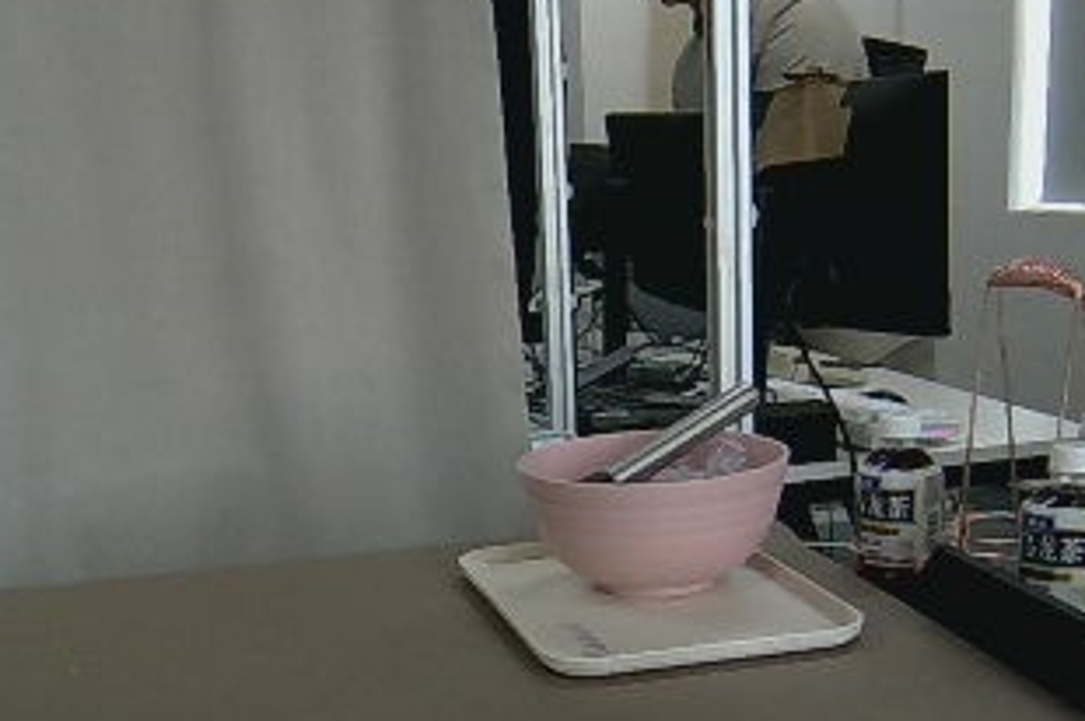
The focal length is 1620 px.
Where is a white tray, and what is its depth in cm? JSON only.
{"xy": [761, 610], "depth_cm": 111.9}
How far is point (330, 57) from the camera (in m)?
1.870
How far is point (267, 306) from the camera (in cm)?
191.5
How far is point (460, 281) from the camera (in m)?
1.941
